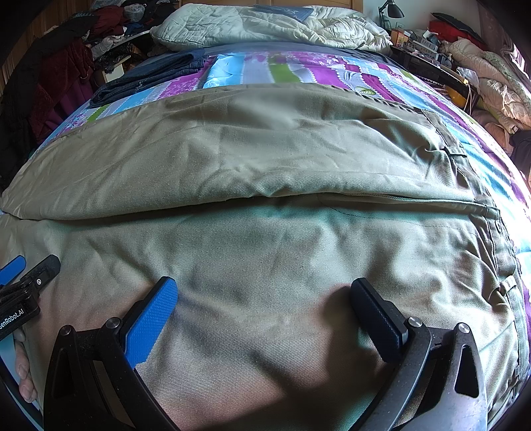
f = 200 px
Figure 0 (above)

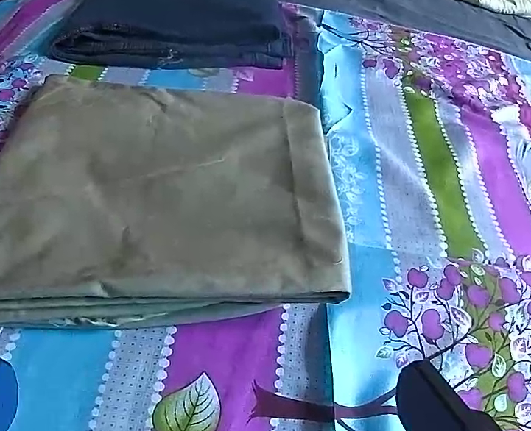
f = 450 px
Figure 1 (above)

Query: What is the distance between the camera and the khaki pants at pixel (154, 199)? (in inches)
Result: 14.7 inches
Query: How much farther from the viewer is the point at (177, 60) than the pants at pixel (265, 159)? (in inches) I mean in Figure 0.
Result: 8.8 inches
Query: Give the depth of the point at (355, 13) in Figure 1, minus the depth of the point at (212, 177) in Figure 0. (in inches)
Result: 27.1 inches
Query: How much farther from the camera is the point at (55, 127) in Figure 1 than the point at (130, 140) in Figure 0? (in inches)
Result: 8.5 inches
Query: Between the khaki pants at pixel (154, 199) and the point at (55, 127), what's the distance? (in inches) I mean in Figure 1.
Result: 6.4 inches
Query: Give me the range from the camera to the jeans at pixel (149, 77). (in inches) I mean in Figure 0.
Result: 14.6 inches
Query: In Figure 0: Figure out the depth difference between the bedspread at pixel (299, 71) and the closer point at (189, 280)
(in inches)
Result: 9.0 inches
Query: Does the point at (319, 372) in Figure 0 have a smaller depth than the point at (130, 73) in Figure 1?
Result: Yes
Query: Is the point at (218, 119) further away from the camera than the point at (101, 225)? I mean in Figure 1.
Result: Yes
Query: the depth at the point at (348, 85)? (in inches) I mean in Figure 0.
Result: 12.1 inches
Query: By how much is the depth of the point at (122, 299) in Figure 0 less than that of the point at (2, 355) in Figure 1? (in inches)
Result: 7.2 inches
